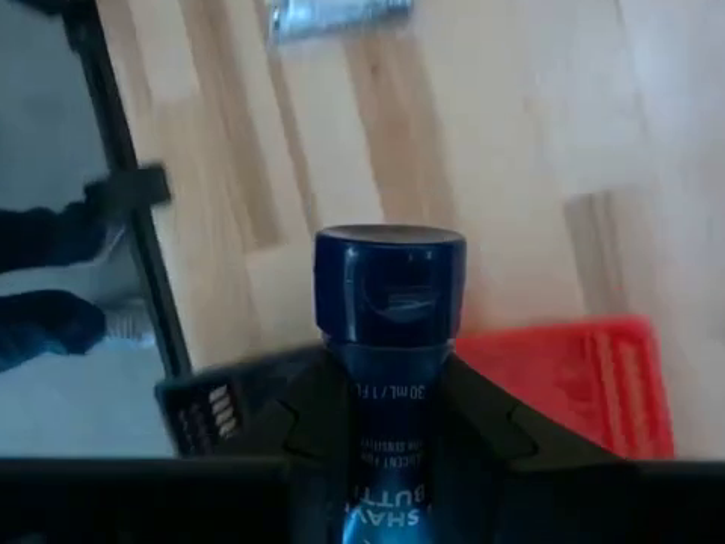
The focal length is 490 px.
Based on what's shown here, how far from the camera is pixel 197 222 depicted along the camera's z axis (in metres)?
0.293

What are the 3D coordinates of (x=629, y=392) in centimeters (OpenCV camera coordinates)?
(13.0, 5.9, 24.7)

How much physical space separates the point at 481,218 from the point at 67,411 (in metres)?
1.421

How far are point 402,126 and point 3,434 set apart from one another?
5.306ft

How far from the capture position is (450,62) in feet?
0.842

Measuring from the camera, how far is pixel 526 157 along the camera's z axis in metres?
0.255

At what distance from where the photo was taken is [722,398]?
249 mm

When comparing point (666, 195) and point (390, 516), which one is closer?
point (390, 516)

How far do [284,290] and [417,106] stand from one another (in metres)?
0.126

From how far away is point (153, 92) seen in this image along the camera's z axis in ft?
0.951

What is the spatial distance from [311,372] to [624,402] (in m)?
0.216

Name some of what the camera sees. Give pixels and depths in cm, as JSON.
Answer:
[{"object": "dark blue tube", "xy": [388, 302], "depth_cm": 8.3}]

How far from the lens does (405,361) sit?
0.084 meters

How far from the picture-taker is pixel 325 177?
0.903 ft

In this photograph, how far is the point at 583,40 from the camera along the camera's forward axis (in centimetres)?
24.4

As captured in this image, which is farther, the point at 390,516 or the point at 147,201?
the point at 147,201

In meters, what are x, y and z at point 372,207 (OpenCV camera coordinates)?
(0.005, -0.035, 0.272)

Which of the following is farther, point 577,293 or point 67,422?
point 67,422
